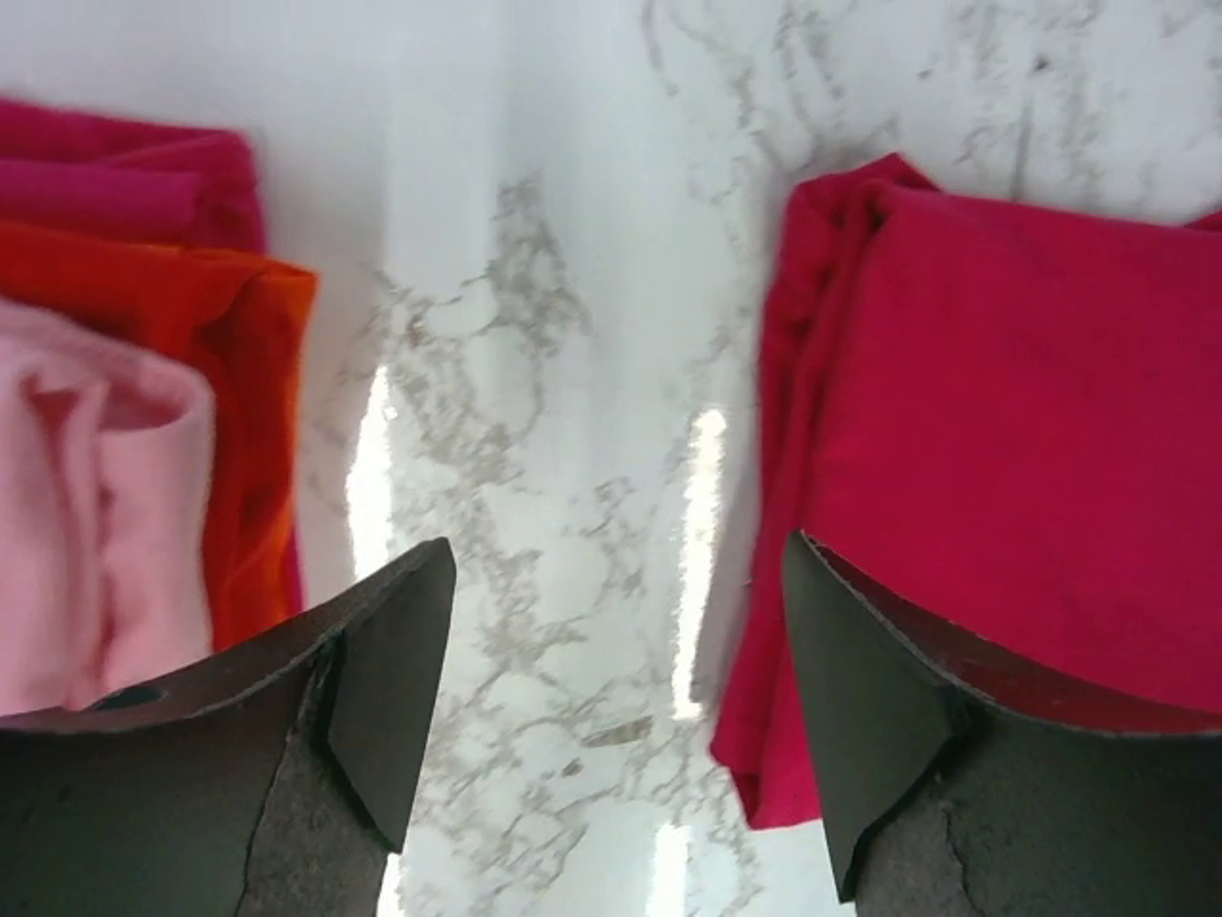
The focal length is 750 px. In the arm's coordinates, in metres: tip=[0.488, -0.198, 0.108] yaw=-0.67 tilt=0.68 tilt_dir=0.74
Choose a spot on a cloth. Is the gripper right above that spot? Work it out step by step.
Cloth: at (990, 373)
Spot straight below the gripper: (578, 460)
Gap right in the picture: about 0.120 m
Gap up in the picture: about 0.029 m
Picture right, in the arm's axes = (cos(yaw), sin(yaw)) = (cos(-0.67), sin(-0.67)) = (0.784, -0.621)
Picture up, in the arm's axes = (-sin(yaw), cos(yaw)) = (0.621, 0.784)
Move = gap right * picture right + gap up * picture up = 0.120 * (0.784, -0.621) + 0.029 * (0.621, 0.784) = (0.112, -0.052) m
New position = tip + move = (0.488, -0.198) + (0.112, -0.052) = (0.600, -0.250) m
Length of the move = sqrt(0.112^2 + (-0.052)^2) = 0.123 m
Lined up (within 0.02 m)? 0.123 >= 0.02, so no
